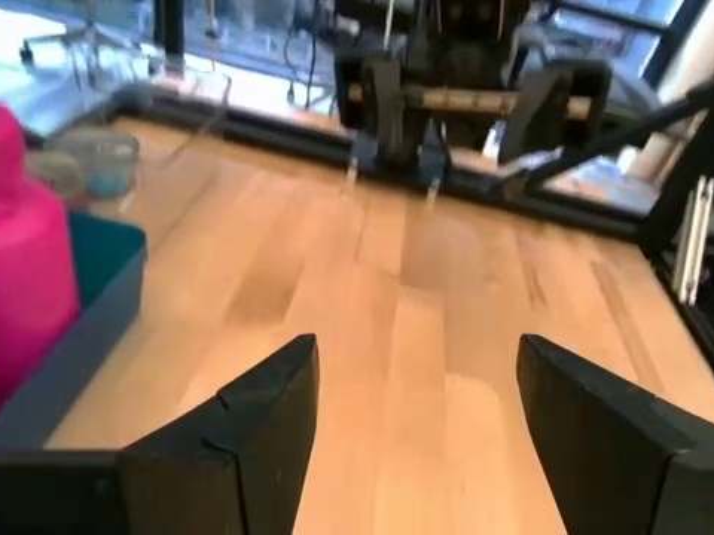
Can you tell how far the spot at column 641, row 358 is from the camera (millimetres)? Roughly 496 millimetres.
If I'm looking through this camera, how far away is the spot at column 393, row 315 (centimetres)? Approximately 47.0 centimetres.
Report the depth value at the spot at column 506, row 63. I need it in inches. 13.7 inches, roughly.
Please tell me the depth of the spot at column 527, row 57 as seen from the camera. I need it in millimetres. The spot at column 527, row 57 sits about 352 millimetres away.
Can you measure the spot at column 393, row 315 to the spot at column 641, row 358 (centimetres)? ~27.0 centimetres
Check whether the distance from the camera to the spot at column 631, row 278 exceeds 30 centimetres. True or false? True.
